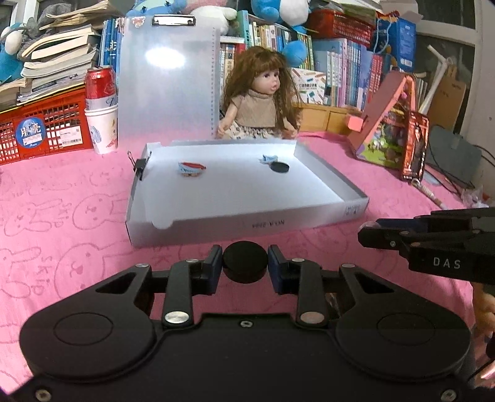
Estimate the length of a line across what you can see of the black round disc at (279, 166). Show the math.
Real span ~ 3.5 cm
Endpoints: (270, 165), (289, 168)
Apparent span = sqrt((289 - 270)**2 + (168 - 165)**2) = 19 px
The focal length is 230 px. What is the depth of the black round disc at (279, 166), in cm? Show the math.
Distance from the camera = focal length * real span / apparent span = 230 * 3.5 / 19 = 42.4 cm
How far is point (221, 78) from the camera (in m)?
0.471
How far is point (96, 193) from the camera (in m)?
0.292
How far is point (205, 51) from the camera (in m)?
0.437
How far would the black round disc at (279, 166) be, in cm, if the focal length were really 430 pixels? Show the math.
Distance from the camera = focal length * real span / apparent span = 430 * 3.5 / 19 = 79.2 cm
